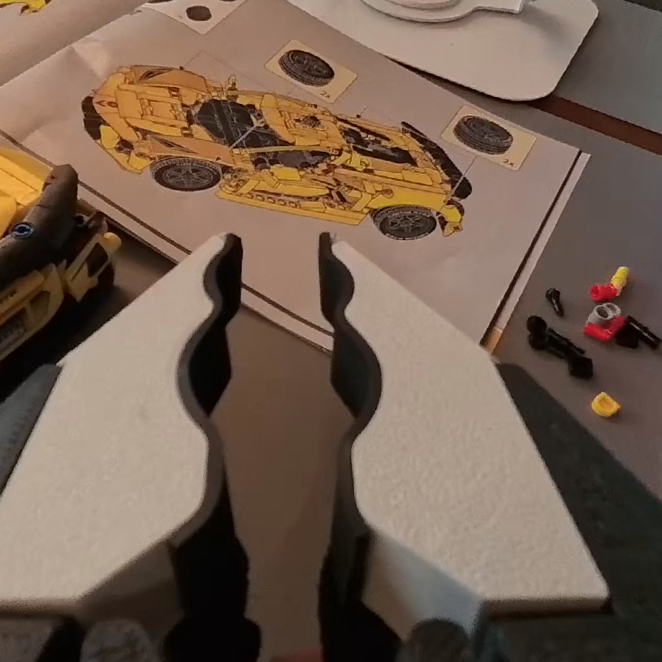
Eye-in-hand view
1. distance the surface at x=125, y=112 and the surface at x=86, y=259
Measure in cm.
11.2
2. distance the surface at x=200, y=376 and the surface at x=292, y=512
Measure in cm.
11.6
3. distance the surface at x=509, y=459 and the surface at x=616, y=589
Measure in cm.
1.9
